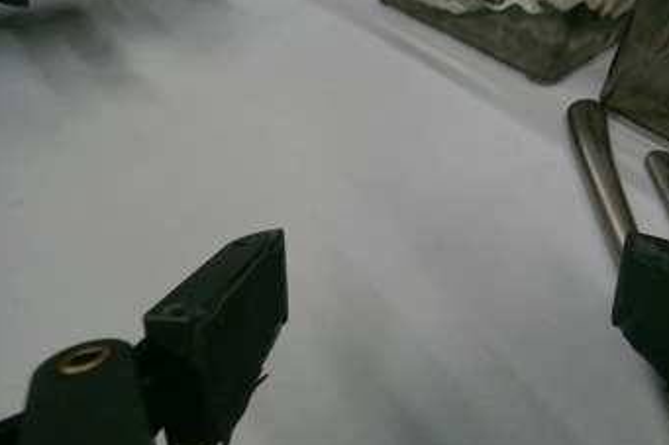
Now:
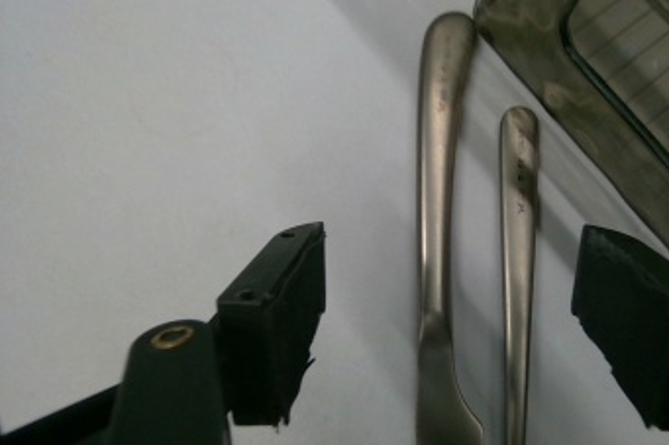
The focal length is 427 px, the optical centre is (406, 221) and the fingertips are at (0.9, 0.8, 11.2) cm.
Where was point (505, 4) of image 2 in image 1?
[634, 77]
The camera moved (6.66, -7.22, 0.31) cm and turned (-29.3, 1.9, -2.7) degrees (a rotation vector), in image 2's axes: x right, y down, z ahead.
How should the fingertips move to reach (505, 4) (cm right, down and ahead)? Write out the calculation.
Same point in image 1: (634, 77)
Lens distortion: small
Without the rotation = (634, 77) rotated by (29.3, -1.9, 2.7) degrees = (717, -226)
Disparity in y = -226 - 4 = -230 px
Pixels from centre = -226 - 221 = -447 px
Depth = (focal length · move down - pixels from centre · move ahead) / disparity = (427 · (-7.22) - (-447) · 0.31) / (-230) = (-3082.94 - (-138.57)) / (-230) = -2944.37 / (-230) = 12.8 cm
Right of the camera = (x - centre x) · depth / focal length = (505 - 406) · 12.8 / 427 = 3.0 cm
Down from the camera = (y - centre y) · depth / focal length = (4 - 221) · 12.8 / 427 = -6.5 cm
From the fingertips = (right, down, depth) - fingertips = (3.0, -6.5, 12.8) - (0.9, 0.8, 11.2) = (2.1, -7.3, 1.6) cm
Between the fingers? no
